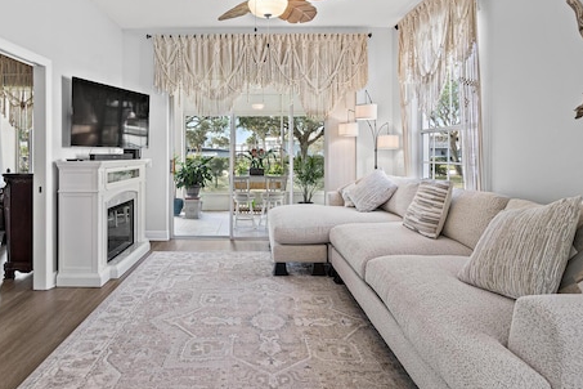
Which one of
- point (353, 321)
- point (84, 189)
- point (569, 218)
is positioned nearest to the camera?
point (569, 218)

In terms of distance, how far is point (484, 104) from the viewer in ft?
11.1

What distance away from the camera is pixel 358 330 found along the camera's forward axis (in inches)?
103

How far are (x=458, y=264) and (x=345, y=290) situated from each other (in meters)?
1.20

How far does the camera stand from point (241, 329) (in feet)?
8.38

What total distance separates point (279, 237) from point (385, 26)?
10.5 feet

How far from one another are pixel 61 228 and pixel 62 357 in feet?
5.06

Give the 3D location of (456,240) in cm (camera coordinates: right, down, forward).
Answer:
(118, 32, 301)

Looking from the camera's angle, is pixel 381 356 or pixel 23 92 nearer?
pixel 381 356

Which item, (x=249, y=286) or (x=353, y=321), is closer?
(x=353, y=321)

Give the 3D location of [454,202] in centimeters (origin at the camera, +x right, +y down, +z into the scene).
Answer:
(125, 6, 320)

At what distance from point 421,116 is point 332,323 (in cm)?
297

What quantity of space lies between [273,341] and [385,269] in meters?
0.79

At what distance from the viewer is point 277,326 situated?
8.59 feet

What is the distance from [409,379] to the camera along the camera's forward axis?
2092mm

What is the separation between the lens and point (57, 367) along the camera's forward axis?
2.02 metres

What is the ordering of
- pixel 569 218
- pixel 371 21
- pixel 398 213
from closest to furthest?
pixel 569 218, pixel 398 213, pixel 371 21

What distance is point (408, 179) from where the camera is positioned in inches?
170

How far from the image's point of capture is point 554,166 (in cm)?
266

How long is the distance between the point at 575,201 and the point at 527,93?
1.33m

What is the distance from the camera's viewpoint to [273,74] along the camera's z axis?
500 cm

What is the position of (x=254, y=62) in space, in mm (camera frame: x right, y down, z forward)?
(-492, -1701, 4965)

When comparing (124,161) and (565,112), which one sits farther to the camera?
(124,161)
